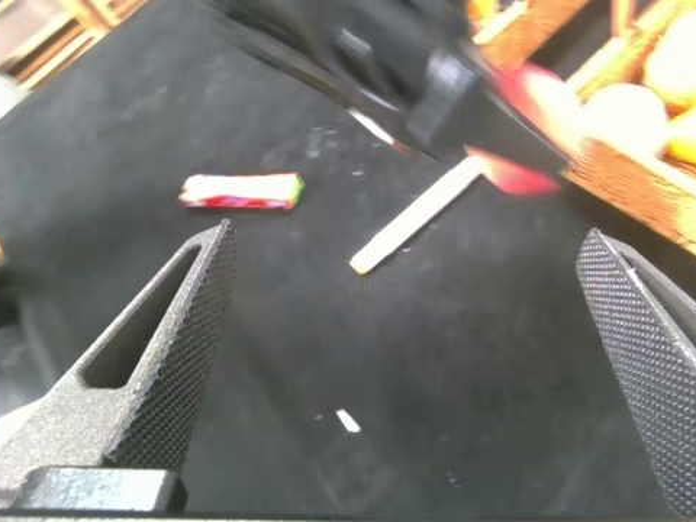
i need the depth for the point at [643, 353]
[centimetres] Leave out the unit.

10.0

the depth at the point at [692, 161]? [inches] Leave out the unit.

13.9

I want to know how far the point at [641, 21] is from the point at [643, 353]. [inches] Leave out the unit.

15.0

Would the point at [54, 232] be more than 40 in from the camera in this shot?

no

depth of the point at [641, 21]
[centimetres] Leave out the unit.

36.4

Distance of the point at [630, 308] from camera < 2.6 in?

no

